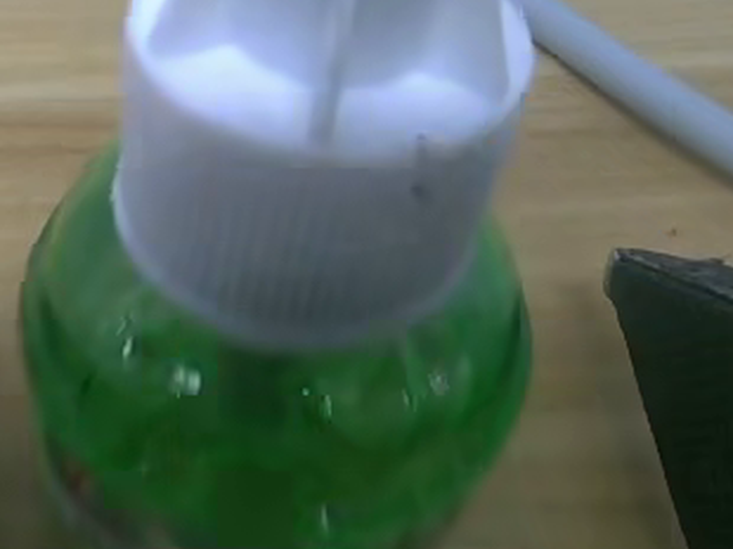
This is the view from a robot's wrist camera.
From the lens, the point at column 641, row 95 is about 138mm away.
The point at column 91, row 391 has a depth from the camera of 71mm.
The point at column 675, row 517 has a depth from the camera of 95mm.
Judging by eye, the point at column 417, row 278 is 62mm from the camera.
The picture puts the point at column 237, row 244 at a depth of 60mm.
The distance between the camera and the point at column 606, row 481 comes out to 95mm.
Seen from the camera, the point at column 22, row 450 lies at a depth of 88mm.
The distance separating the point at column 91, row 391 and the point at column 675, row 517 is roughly 57mm.
